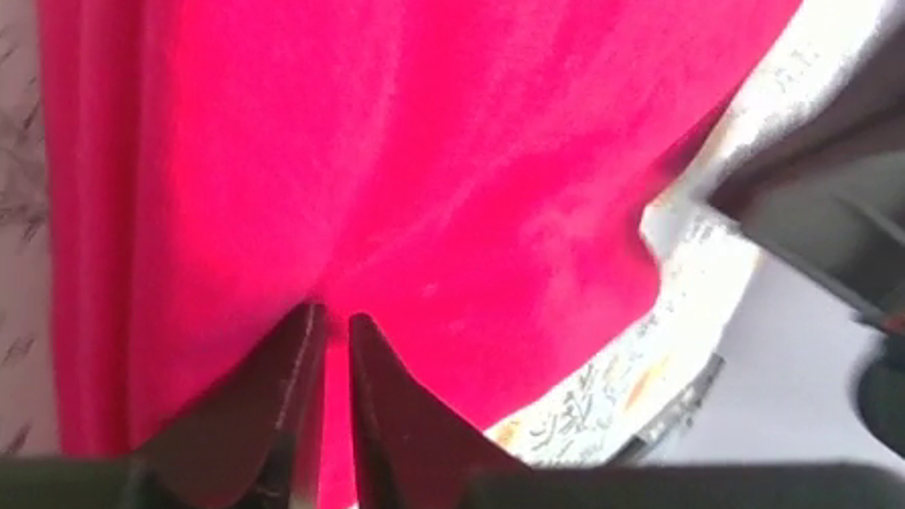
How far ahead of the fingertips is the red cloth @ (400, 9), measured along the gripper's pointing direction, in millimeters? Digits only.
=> 28
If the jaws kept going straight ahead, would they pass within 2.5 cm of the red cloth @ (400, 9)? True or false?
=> false
